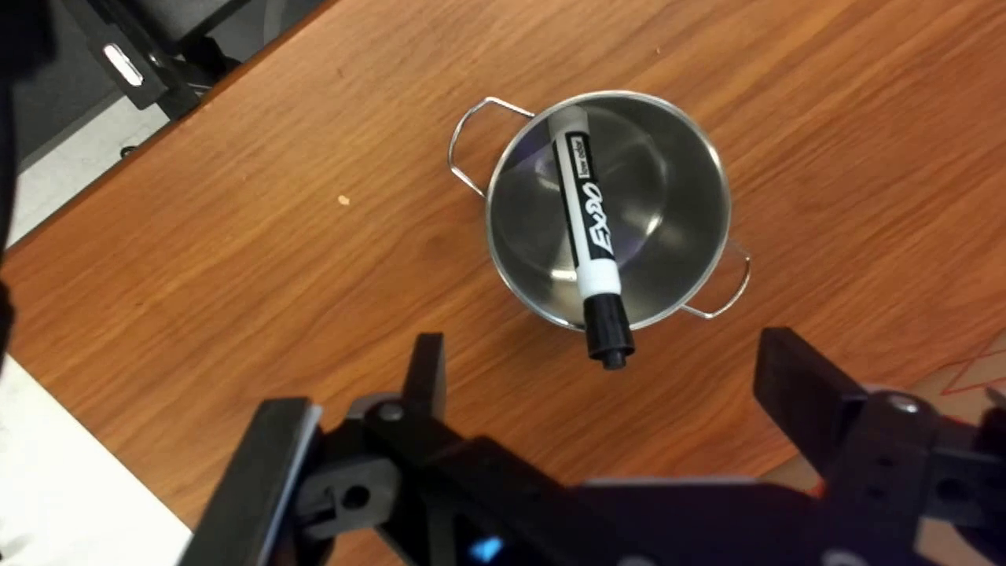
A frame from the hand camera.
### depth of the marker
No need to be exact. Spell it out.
twenty-one centimetres

